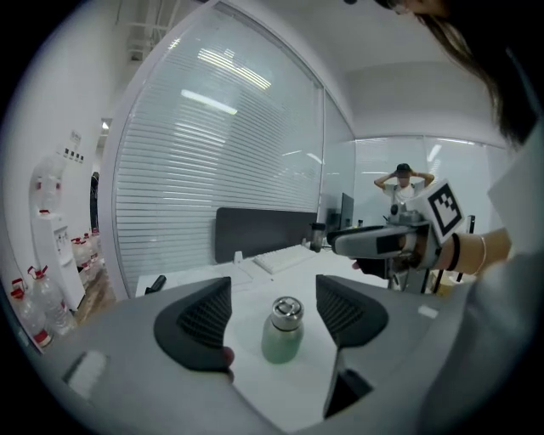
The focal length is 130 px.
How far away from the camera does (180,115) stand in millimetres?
325

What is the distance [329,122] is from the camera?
1.040 metres

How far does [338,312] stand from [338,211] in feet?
5.097

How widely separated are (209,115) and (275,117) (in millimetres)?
383

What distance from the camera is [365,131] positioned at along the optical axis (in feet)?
5.094

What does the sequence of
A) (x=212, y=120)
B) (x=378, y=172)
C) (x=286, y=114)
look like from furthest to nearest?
(x=378, y=172)
(x=286, y=114)
(x=212, y=120)

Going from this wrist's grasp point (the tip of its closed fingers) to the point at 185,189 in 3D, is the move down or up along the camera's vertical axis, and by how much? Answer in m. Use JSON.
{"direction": "up", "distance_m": 0.151}

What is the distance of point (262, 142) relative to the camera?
1.934 feet

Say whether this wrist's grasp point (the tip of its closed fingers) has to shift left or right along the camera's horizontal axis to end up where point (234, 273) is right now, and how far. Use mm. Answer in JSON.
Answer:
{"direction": "left", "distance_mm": 157}

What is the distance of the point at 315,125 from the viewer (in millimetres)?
885

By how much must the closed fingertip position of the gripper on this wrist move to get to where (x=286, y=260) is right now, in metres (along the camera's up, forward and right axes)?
(-0.149, 0.465, 0.057)

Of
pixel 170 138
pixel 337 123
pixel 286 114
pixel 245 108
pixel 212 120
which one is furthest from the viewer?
pixel 337 123

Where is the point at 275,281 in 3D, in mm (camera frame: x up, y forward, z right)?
(-236, 437, 10)

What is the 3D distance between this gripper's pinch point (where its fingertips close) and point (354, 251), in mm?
88

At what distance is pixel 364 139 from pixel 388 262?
7.867ft

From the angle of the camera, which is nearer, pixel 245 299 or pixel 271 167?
pixel 245 299

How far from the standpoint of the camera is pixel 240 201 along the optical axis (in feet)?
1.851

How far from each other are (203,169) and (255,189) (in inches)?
10.04

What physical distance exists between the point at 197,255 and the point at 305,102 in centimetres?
121.3

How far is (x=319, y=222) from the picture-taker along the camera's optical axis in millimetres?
1080

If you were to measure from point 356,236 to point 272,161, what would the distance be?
62.0cm

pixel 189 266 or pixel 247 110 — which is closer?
pixel 189 266

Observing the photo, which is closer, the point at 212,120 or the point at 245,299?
the point at 245,299

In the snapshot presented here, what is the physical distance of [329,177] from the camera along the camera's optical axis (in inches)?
44.18

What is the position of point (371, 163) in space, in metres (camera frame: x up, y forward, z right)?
(0.831, 1.607, 1.531)

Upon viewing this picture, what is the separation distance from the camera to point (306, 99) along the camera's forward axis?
2.537 feet

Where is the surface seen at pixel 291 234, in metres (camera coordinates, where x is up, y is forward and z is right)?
(-0.111, 0.781, 0.112)
